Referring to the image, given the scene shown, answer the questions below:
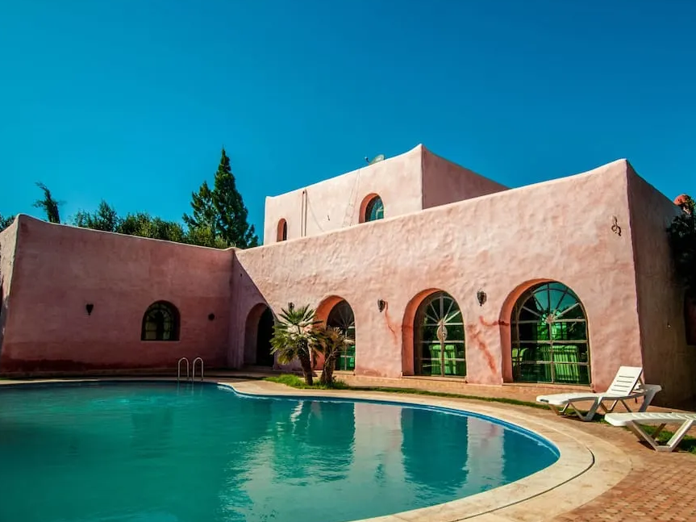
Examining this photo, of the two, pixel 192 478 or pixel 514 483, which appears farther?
pixel 192 478

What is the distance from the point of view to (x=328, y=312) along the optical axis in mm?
16646

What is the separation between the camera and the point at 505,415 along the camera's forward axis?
27.5ft

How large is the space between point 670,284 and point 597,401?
5162 millimetres

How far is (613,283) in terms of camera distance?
396 inches

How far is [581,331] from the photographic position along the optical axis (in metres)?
11.0

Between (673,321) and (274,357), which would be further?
(274,357)

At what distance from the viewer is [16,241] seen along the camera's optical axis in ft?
51.4

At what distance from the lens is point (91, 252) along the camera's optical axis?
1715cm

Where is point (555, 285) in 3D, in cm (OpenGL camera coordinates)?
(482, -56, -1143)

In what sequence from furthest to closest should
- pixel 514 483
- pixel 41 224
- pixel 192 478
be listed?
pixel 41 224 → pixel 192 478 → pixel 514 483

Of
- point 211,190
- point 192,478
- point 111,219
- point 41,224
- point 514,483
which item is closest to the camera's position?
point 514,483

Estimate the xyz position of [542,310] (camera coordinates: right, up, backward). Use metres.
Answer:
(4.61, -1.16, -11.70)

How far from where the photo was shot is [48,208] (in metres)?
31.8

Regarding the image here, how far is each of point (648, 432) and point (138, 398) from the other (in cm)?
1051

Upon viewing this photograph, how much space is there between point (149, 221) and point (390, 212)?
65.5ft

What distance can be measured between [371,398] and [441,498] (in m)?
6.55

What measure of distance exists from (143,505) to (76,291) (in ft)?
46.6

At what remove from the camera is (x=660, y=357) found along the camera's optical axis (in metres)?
10.4

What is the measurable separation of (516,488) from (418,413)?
5.45 metres

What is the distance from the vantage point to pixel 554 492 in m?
4.16

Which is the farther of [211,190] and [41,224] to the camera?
[211,190]

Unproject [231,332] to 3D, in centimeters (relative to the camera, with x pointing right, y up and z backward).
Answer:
(-457, -282, -1986)
